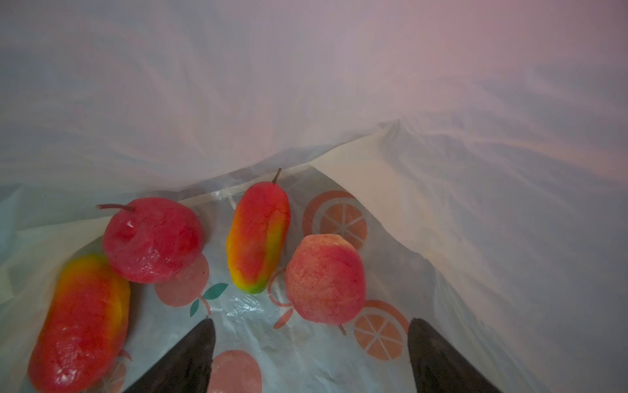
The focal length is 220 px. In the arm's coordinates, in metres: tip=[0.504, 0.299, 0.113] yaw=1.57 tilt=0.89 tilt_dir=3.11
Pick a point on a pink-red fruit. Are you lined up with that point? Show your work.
Pink-red fruit: at (326, 279)
Going straight down, the gripper lands at: (308, 320)
Gap right in the image ≈ 0.011 m
Gap up in the image ≈ 0.024 m
Image right, in the arm's axes = (cos(yaw), sin(yaw)) = (cos(1.57), sin(1.57)) = (0.001, 1.000)
Image up, in the arm's axes = (-sin(yaw), cos(yaw)) = (-1.000, 0.001)
Move = gap right × image right + gap up × image up = 0.011 × (0.001, 1.000) + 0.024 × (-1.000, 0.001) = (-0.024, 0.011) m
Goal = tip + move = (0.504, 0.299) + (-0.024, 0.011) = (0.480, 0.310) m
Distance to move = √((-0.024)² + 0.011²) = 0.026 m
Lined up (within 0.02 m)? 0.026 ≥ 0.02, so no
